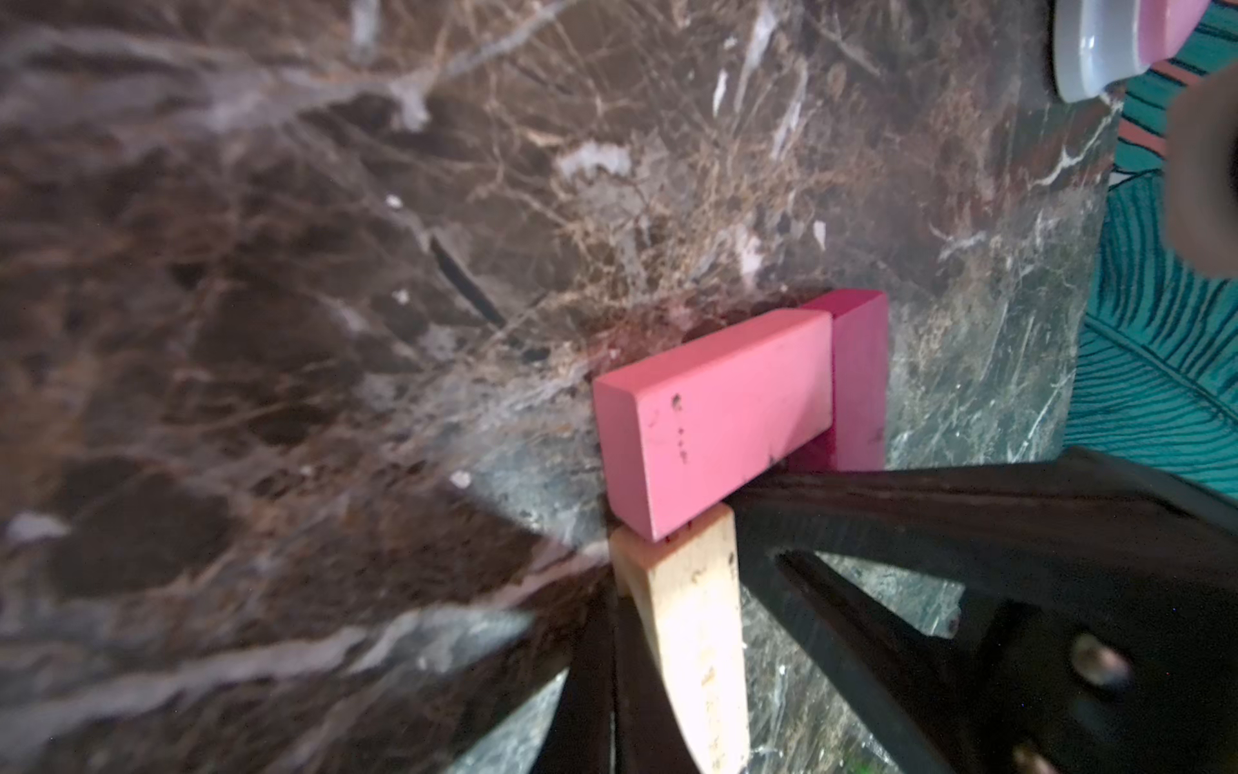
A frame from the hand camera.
Query: What's the grasp width for the pink block at x=711, y=409, in inches? Tell me briefly.
Result: My estimate is 1.2 in.
Query: Depth reading at the pink block at x=711, y=409, in inches? Tell me briefly.
Result: The pink block at x=711, y=409 sits about 3.3 in away.
